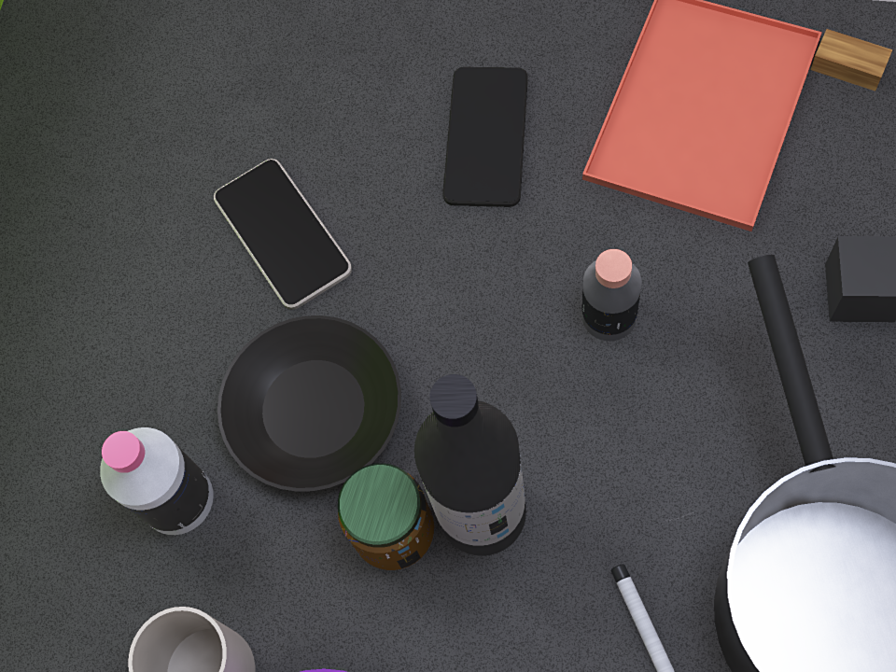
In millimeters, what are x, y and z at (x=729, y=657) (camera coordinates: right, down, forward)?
(222, 254, 963)

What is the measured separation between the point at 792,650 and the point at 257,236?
0.604 metres

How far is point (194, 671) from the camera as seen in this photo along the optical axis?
3.339ft

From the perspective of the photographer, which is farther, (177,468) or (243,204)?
(243,204)

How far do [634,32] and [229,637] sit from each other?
2.304ft

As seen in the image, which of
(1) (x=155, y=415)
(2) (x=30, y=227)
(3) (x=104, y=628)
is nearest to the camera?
(3) (x=104, y=628)

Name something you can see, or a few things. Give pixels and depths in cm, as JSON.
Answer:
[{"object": "plate", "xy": [309, 402], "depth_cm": 109.9}, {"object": "phone", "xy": [485, 137], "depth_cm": 118.3}]

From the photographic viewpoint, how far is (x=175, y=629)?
0.996m

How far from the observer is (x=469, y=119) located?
119.2cm

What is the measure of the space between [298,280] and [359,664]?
356 millimetres

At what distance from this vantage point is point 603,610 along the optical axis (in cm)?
101.1

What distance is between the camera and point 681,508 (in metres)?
1.038

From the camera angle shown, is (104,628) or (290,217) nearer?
(104,628)

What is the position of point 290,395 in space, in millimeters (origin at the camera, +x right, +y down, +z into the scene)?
(-142, 54, 1104)

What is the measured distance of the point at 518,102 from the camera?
1.195 metres

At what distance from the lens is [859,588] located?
0.996 meters

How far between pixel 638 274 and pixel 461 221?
0.201 metres

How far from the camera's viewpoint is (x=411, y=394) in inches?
43.24
